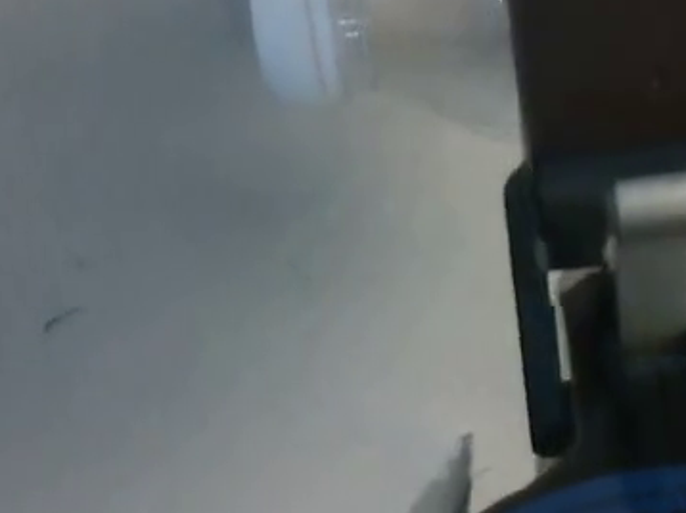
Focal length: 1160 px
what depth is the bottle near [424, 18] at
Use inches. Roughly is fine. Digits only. 11
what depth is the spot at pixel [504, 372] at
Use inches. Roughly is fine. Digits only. 17
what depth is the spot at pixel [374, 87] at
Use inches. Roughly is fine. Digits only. 11
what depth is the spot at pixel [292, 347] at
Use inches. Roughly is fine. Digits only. 16
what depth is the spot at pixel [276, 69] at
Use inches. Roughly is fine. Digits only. 11
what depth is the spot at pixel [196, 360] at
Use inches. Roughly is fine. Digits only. 16
